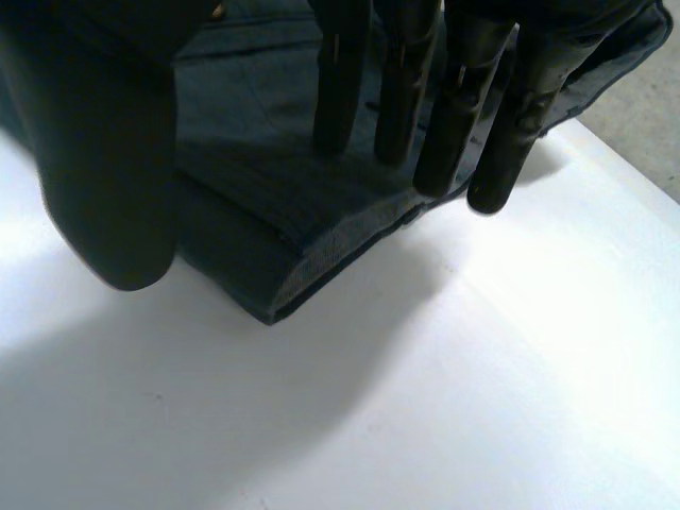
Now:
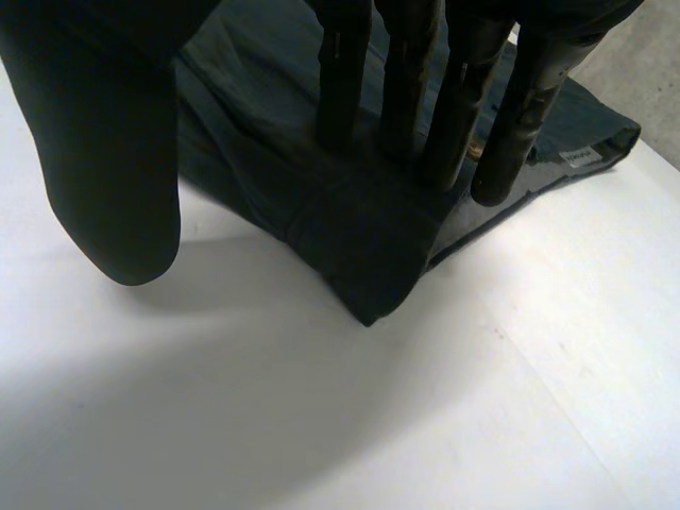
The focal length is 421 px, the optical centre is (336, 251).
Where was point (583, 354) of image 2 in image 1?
[510, 272]
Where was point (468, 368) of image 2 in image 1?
[430, 301]
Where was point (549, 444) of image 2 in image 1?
[498, 346]
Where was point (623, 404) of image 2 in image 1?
[542, 305]
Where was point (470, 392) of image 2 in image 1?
[435, 319]
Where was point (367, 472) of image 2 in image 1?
[374, 397]
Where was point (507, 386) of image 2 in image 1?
[461, 309]
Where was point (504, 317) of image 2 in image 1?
[448, 253]
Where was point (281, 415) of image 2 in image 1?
[298, 370]
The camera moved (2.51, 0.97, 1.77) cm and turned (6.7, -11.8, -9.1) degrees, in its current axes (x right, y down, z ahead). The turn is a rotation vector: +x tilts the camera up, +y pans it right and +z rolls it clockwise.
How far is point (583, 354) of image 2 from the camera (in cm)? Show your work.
Same point in image 1: (510, 272)
Lens distortion: small
Corrected for the turn = (510, 272) rotated by (-6.7, 11.8, 9.1) degrees = (616, 366)
Shift in x = 616 - 583 = 33 px
Pixels from centre = 616 - 336 = 280 px
Depth = (focal length * move right - pixels from centre * move ahead) / shift = (421 * 2.51 - 280 * 1.77) / 33 = (1056.71 - 495.6) / 33 = 561.11 / 33 = 17.0 cm
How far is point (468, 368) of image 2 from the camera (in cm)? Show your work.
Same point in image 1: (430, 301)
Lens distortion: small
Corrected for the turn = (430, 301) rotated by (-6.7, 11.8, 9.1) degrees = (516, 380)
Shift in x = 516 - 468 = 48 px
Pixels from centre = 516 - 336 = 180 px
Depth = (focal length * move right - pixels from centre * move ahead) / shift = (421 * 2.51 - 180 * 1.77) / 48 = (1056.71 - 318.6) / 48 = 738.11 / 48 = 15.4 cm
